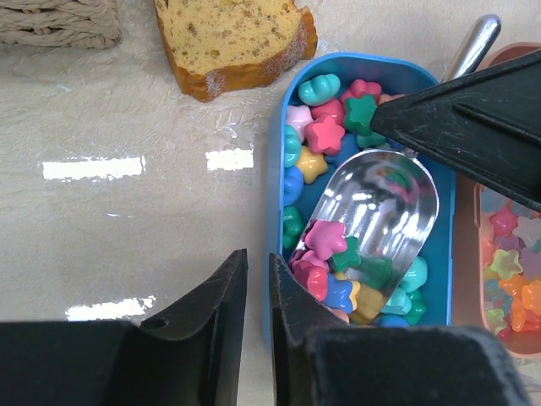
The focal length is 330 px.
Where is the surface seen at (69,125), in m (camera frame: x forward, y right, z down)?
(0.180, -0.114, -0.044)

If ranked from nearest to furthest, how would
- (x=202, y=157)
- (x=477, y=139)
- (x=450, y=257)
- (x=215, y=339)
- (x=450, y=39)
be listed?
(x=215, y=339) → (x=477, y=139) → (x=450, y=257) → (x=202, y=157) → (x=450, y=39)

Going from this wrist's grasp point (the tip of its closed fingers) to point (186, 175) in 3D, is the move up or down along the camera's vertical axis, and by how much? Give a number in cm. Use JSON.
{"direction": "up", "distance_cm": 4.2}

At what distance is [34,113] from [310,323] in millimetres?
188

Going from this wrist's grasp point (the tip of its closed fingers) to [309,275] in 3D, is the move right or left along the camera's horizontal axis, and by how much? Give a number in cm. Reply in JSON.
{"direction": "right", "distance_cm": 2.4}

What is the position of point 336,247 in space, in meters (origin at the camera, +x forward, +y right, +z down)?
(0.163, 0.030, 0.021)

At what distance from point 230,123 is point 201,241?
7.3 cm

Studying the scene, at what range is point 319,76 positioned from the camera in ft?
0.581

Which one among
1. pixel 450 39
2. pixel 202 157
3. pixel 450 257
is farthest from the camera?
pixel 450 39

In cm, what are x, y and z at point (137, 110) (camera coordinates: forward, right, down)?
(18.7, -7.9, -5.4)

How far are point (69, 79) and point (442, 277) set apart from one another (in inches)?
9.09

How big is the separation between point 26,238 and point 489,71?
237 mm

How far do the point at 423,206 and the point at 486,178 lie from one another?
3.4cm

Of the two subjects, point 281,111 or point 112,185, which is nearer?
point 281,111

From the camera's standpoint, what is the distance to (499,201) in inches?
9.06

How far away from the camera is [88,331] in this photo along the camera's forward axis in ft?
0.106

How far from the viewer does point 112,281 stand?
18.5cm

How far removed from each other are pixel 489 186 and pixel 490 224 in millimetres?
117

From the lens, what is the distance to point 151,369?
0.041 metres

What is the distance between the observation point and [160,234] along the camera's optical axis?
19.1cm

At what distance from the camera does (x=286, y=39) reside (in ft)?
0.587

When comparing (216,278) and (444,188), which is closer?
(216,278)

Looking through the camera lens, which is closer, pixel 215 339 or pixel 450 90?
pixel 215 339

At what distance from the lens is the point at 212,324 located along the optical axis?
72mm

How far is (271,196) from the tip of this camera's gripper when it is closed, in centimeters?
3.9

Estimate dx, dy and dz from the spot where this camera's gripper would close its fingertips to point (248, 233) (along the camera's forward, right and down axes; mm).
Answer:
(53, -8, -8)

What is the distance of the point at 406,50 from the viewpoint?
0.224m
